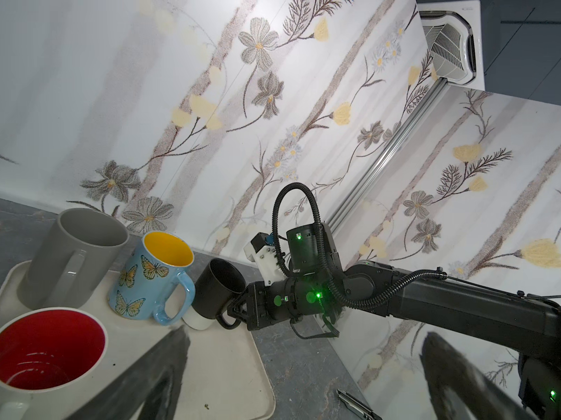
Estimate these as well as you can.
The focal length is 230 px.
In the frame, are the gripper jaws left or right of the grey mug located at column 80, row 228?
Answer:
right
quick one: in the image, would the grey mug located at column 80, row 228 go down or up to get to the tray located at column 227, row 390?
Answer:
down
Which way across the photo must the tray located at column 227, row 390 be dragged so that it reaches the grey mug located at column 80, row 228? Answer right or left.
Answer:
left
